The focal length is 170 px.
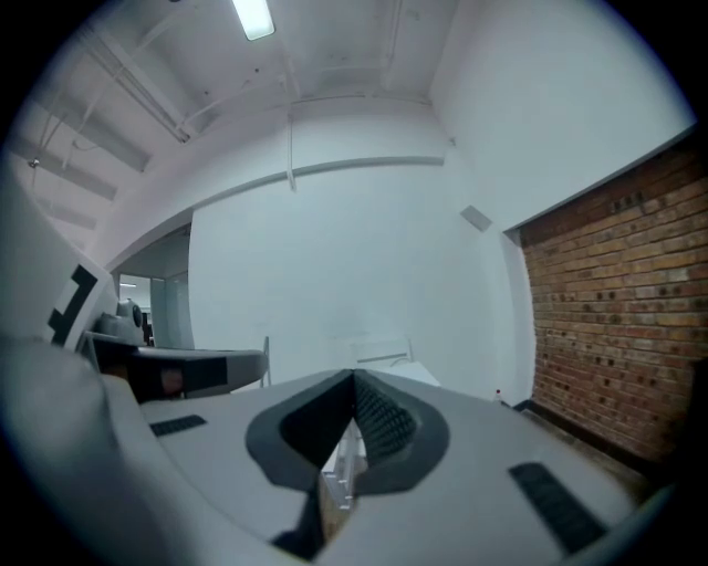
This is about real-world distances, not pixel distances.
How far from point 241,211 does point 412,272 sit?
52.62 inches

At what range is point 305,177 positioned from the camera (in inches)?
43.54

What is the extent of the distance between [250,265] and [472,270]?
1565mm

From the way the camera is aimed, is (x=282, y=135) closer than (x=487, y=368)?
No

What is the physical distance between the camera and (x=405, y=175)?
111.0 cm

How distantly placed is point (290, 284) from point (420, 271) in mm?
847

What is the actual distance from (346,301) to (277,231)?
0.682 meters

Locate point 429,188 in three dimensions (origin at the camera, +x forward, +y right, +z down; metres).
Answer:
(1.104, 0.560, -0.732)

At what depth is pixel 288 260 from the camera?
1048 millimetres

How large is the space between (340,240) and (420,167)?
0.902 meters

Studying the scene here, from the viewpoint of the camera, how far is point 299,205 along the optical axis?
1.084 meters

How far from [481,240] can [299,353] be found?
153.1cm

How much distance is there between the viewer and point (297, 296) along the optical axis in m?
1.026

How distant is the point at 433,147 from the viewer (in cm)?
108.5

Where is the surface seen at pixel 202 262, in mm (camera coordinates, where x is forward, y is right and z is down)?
(1048, -1213, -177)

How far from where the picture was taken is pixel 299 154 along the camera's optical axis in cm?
107.1

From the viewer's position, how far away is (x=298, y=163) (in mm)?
1062

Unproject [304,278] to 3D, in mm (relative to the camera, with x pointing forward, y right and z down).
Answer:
(1036, -325, -43)

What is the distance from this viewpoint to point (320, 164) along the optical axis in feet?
3.475
